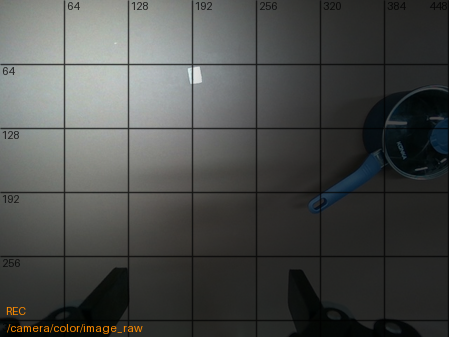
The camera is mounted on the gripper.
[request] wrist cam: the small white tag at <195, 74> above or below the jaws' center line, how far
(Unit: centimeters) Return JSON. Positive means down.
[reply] {"down_cm": -21.9}
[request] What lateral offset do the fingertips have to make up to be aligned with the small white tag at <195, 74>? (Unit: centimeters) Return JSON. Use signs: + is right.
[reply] {"right_cm": -5.2}
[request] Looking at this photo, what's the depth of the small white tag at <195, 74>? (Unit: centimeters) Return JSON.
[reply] {"value_cm": 53.2}
